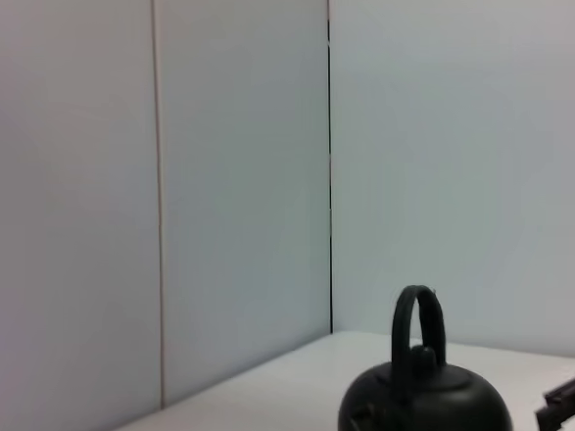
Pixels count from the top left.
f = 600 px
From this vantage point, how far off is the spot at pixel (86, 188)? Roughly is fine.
Estimated at 57 cm.
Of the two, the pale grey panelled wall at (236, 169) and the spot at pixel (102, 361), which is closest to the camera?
Should be the spot at pixel (102, 361).
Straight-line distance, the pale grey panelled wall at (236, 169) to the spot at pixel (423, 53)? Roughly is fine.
36 cm
